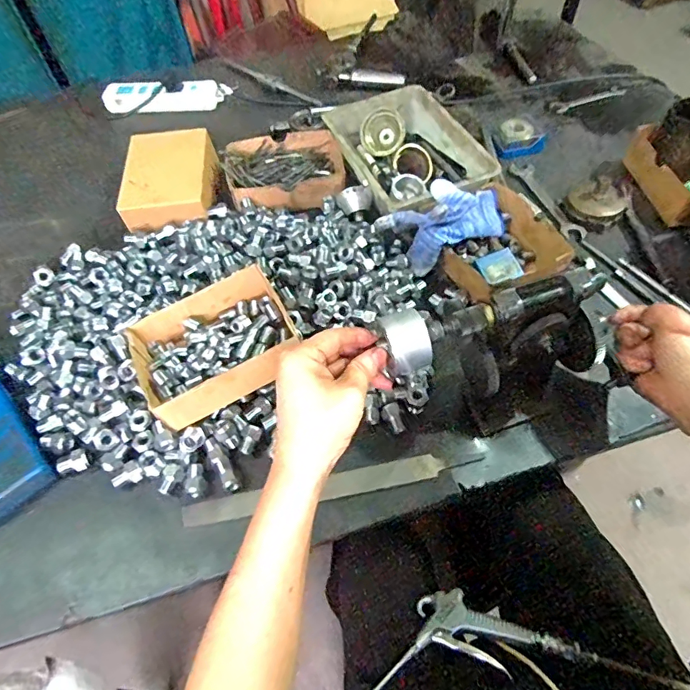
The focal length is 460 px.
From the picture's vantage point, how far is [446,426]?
495 millimetres

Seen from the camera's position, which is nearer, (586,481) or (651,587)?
(651,587)

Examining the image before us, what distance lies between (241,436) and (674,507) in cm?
101.3

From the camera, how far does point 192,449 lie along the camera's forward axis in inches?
18.33

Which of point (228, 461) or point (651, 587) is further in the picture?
point (651, 587)

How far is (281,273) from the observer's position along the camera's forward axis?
0.581m

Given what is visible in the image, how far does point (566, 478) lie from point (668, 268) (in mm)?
636

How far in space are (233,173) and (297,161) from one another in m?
0.101

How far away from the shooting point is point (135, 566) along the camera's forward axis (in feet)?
1.450

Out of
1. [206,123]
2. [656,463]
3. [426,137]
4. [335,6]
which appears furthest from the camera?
[335,6]

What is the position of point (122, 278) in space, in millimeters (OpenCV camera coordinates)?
(-293, -87, 611)

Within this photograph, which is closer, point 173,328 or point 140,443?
point 140,443

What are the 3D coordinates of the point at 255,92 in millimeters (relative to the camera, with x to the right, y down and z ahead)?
(-171, -481, 884)

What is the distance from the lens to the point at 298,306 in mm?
552

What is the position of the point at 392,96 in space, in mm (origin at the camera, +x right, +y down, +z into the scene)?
(76, -395, 739)

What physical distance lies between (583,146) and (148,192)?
2.253ft

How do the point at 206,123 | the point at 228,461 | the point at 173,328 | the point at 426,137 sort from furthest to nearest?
1. the point at 206,123
2. the point at 426,137
3. the point at 173,328
4. the point at 228,461

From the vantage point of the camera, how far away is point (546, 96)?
854 millimetres

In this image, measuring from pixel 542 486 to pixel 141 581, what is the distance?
46.1 cm

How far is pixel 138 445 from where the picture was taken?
47.1cm

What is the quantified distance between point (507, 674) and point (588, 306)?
0.427 meters

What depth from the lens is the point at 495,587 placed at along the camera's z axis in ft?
1.734

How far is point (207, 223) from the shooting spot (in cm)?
63.8
